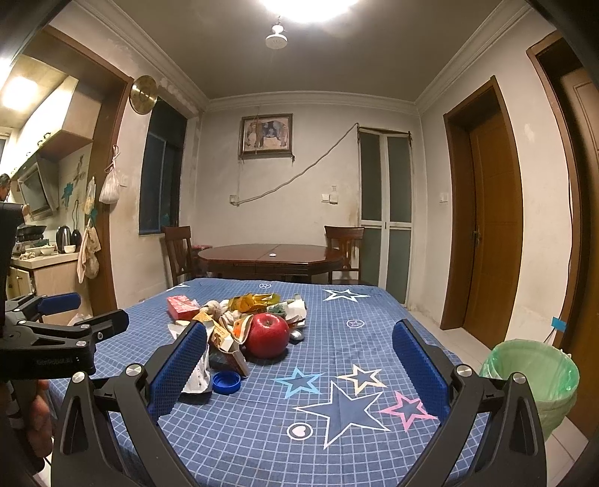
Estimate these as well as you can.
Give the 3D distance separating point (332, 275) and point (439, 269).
About 119 centimeters apart.
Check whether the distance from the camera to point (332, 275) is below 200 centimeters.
no
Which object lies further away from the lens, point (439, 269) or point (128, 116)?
Farther: point (439, 269)
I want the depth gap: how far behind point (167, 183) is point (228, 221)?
Around 43 centimeters deeper.
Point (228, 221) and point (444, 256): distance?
About 238 centimeters, straight-line.
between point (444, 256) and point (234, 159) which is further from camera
Point (234, 159) sits farther back.
